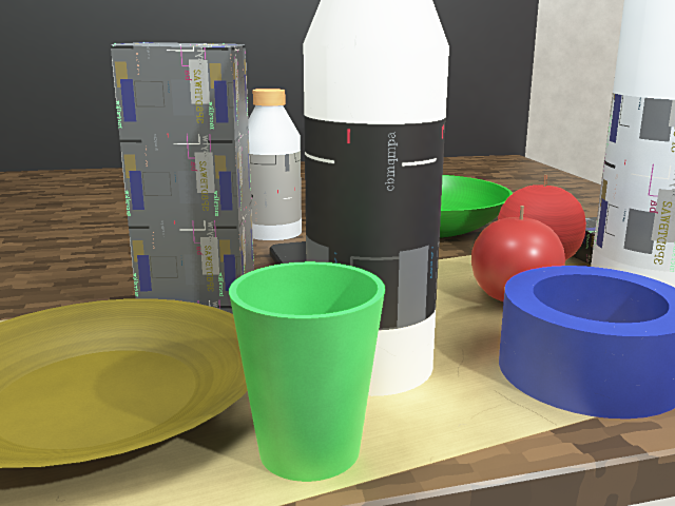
### Looking at this photo, what's the depth of the cup at (308, 363)?
approx. 276 millimetres

### How far away from the viewer does the point at (263, 154) sit?
approx. 628 millimetres

### distance camera the point at (393, 271)
approx. 352 millimetres

### Please compare the point at (44, 320) and the point at (462, 283) and say which is nearer to the camera.
the point at (44, 320)

### What depth does the camera see the point at (185, 374) at?
approx. 391 millimetres

### Guess how far the point at (417, 240) is from the lens.
approx. 353 millimetres

### How far is the point at (417, 240) to the cup at (308, 363)?
approx. 107 millimetres

### Measure how far the point at (462, 283) and the point at (44, 320) are from each other.
approx. 305 millimetres

